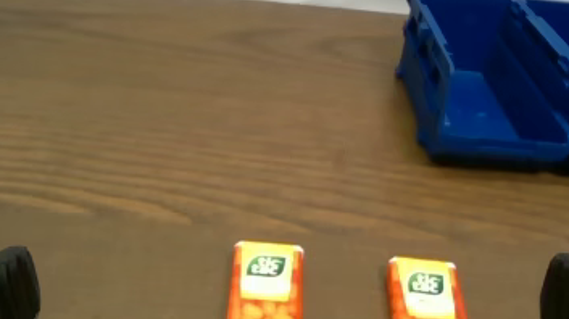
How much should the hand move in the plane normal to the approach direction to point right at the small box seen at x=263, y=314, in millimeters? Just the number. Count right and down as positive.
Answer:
-15, 139
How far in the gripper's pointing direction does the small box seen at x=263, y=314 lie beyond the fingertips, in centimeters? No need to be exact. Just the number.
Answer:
11
